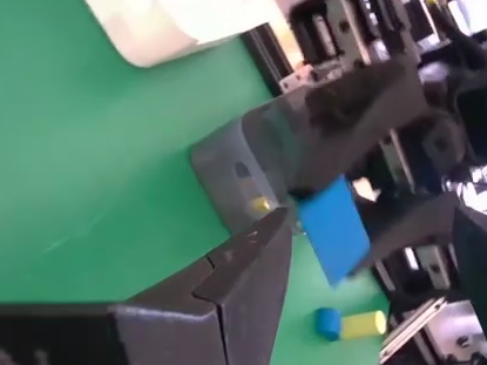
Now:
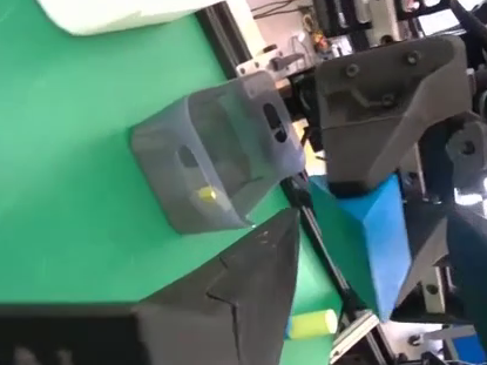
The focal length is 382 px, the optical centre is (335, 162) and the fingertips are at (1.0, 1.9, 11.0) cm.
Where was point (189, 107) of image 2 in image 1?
[243, 126]
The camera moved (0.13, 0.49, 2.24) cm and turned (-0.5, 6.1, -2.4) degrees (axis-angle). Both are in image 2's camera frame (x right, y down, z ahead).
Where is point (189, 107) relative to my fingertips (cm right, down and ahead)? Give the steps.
Match in image 1: (243, 126)
Lens distortion: small, but the point shifts too little to triangulate reliably
Depth: about 32.5 cm
Right of the camera = (x - centre x) * depth / focal length = (189 - 335) * 32.5 / 382 = -12.4 cm
Down from the camera = (y - centre y) * depth / focal length = (107 - 162) * 32.5 / 382 = -4.7 cm
Offset = (right, down, depth) - fingertips = (-12.4, -4.7, 32.5) - (1.0, 1.9, 11.0) = (-13.4, -6.6, 21.5) cm
Between the fingers? no
